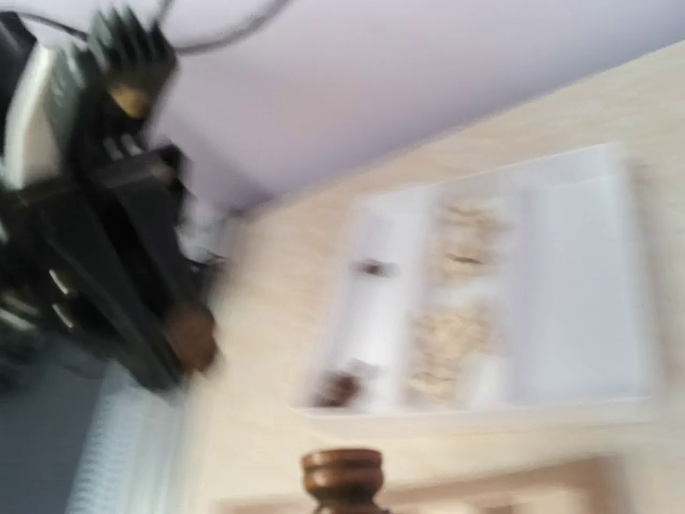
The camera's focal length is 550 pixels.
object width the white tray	270 millimeters
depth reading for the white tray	426 millimeters
